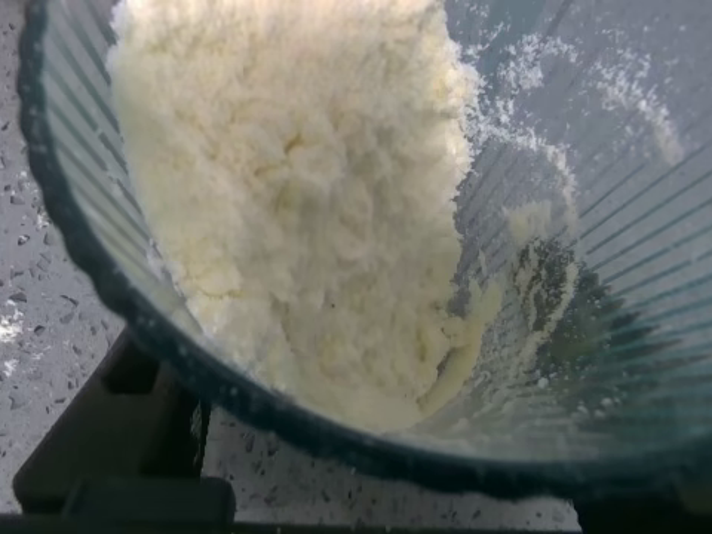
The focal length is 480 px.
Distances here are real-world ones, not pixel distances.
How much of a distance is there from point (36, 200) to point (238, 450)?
0.301 ft

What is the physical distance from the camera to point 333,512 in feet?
0.456

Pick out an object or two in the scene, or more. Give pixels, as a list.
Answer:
- cup [635, 223]

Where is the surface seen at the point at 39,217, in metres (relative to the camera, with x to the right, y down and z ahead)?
(-0.090, -0.014, 0.133)

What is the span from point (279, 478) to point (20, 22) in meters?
0.158

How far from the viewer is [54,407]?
4.88 inches

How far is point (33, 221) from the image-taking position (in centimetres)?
13.2

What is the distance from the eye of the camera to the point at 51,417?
12.3 centimetres

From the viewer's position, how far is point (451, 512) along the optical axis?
14.9cm

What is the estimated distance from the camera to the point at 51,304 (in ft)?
0.423

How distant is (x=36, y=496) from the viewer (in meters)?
0.061

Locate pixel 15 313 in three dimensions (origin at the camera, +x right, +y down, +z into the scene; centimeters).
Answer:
(-9.3, 1.3, 12.6)

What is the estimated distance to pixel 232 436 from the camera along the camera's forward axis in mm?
135
